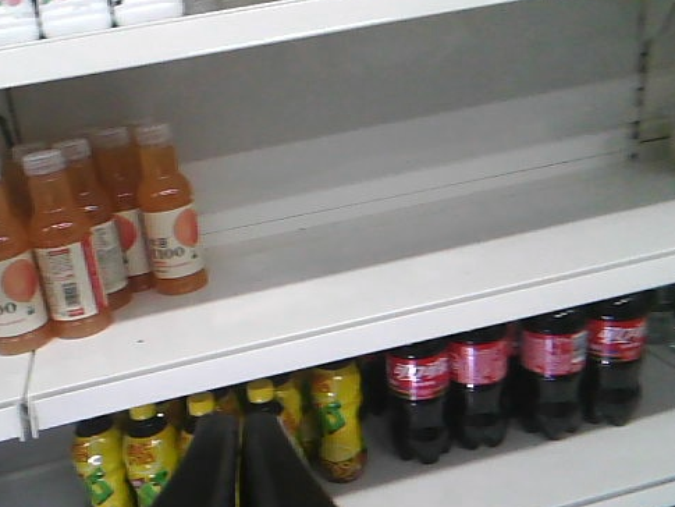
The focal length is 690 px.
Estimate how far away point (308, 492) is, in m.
0.090
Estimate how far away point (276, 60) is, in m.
0.918
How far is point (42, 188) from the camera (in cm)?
69.8
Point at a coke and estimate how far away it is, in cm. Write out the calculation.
Location: (618, 321)
Opposite edges: (589, 353), (641, 359)
Size in pixels = sqrt((641 - 589)**2 + (359 - 353)**2) = 52 px
Physical size ~ 7.1 cm
Depth = focal length * physical size / size in pixels = 690 * 7.1 / 52 = 94.2 cm
